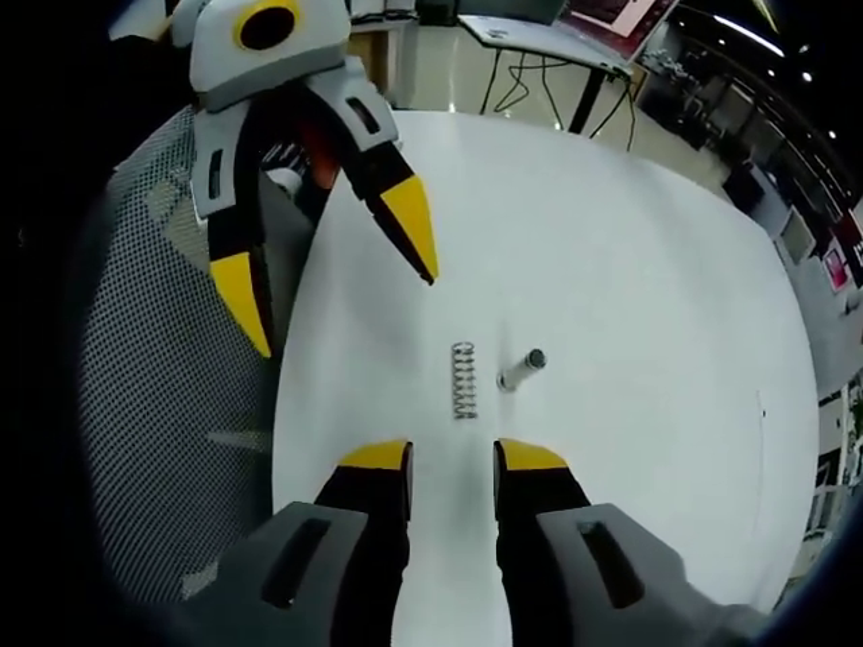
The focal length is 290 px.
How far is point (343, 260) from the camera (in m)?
0.235
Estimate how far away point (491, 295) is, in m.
0.228
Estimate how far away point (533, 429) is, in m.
0.184
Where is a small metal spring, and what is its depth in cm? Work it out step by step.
Position in the image: (463, 351)
Edges: (464, 341), (464, 418)
Size in pixels = 418 - 341 = 77 px
Physical size ~ 5.5 cm
Distance = focal length * physical size / size in pixels = 290 * 5.5 / 77 = 20.7 cm
